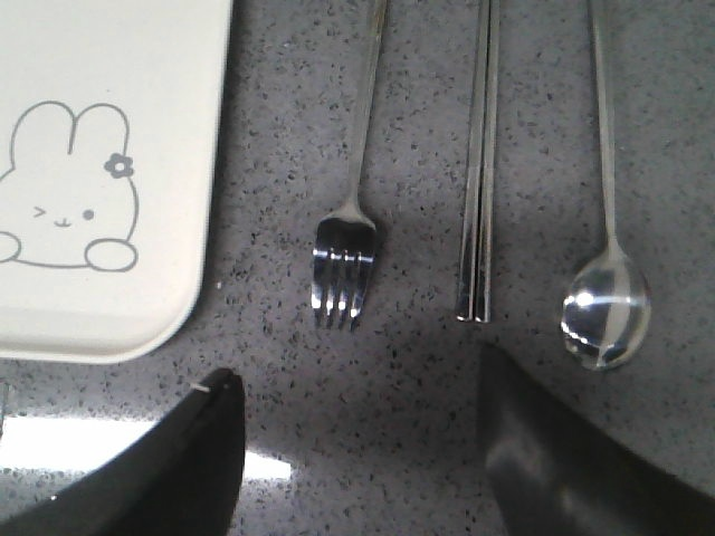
**If the wrist turned the camera away from the spoon near (607, 304), would it be turning left or right?
A) right B) left**
B

**From the camera's viewpoint, on which side of the fork near (346, 235) is the spoon near (607, 304) not located: left or right?
A) right B) left**
B

